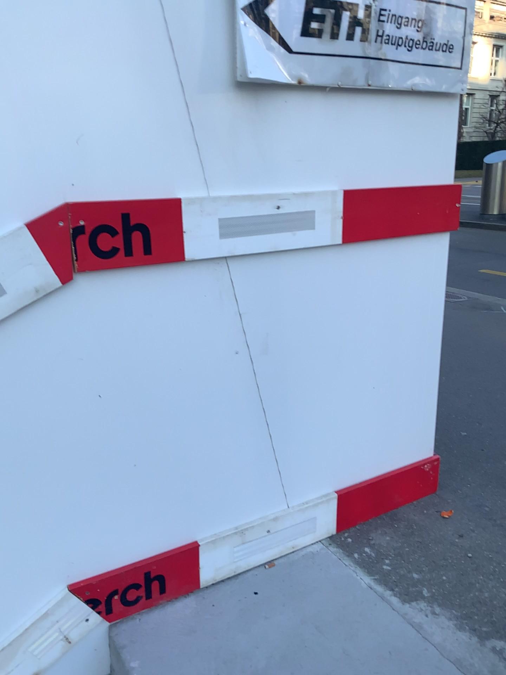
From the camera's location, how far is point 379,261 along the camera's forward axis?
5.52 ft

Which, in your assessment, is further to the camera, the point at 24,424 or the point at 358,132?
the point at 358,132

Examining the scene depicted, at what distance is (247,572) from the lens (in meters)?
1.67

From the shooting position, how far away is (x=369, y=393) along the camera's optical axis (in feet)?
5.91

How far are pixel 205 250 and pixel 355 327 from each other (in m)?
0.57

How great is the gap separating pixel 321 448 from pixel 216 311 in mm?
603

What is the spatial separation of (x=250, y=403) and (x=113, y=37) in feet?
3.13

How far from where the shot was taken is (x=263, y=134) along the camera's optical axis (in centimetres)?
140

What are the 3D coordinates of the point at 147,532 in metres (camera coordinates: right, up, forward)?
(-0.28, -0.54, 1.49)

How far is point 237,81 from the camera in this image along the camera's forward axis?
1.32 m

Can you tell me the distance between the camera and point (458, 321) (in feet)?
14.8

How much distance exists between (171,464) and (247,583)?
47 centimetres

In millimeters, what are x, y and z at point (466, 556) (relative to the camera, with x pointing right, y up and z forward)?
(682, -719, 1780)

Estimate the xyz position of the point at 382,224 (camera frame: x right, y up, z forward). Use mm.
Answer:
(384, 312, 1649)

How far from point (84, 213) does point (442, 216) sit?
115cm

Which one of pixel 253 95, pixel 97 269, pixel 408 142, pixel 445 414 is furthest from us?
pixel 445 414

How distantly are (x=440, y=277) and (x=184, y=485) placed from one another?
1.05 metres

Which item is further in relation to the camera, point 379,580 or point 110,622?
point 379,580

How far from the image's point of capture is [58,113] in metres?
1.14

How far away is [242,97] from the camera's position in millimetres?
1341

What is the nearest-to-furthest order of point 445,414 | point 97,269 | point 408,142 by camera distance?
point 97,269, point 408,142, point 445,414

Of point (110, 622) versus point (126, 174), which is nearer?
point (126, 174)

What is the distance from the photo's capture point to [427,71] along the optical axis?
5.16ft
